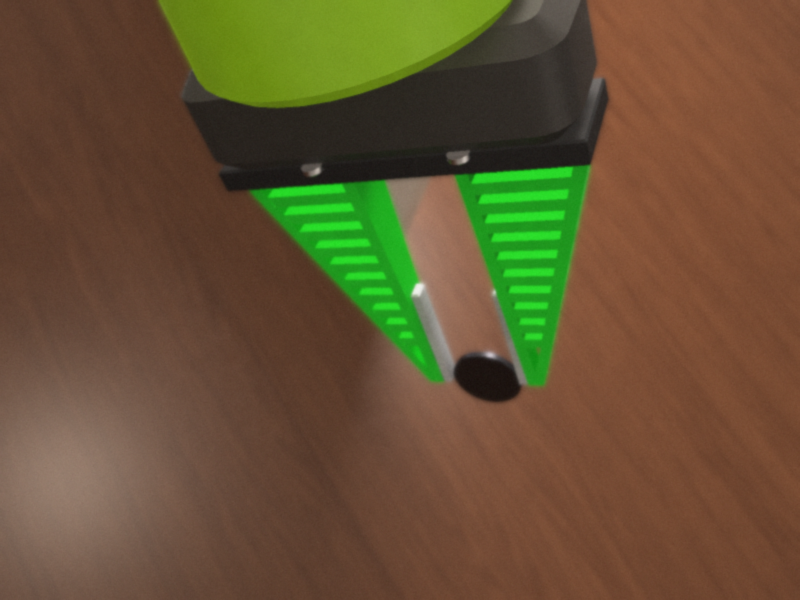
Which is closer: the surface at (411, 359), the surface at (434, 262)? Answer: the surface at (411, 359)
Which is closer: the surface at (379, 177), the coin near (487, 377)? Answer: the surface at (379, 177)
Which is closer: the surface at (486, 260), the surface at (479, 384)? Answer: the surface at (486, 260)
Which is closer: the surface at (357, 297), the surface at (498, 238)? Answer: the surface at (498, 238)
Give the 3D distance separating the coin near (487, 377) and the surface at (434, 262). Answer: 105.7 cm
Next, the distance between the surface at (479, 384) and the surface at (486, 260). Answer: 5.1 cm
